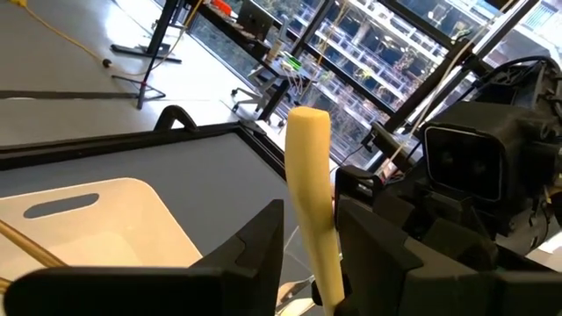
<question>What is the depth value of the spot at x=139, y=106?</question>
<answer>203.8 centimetres</answer>
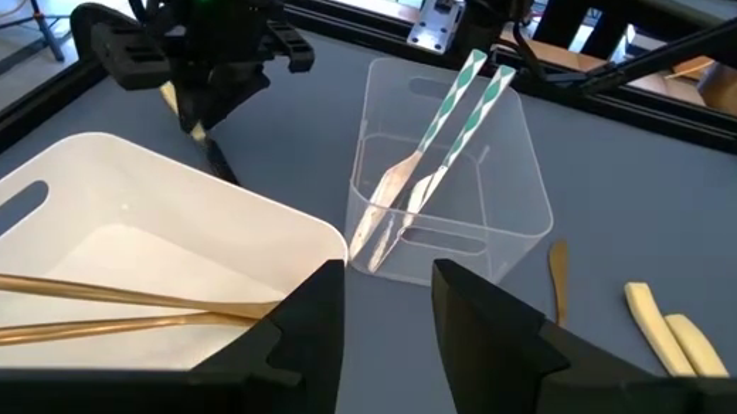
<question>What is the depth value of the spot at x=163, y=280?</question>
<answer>30.7 centimetres</answer>
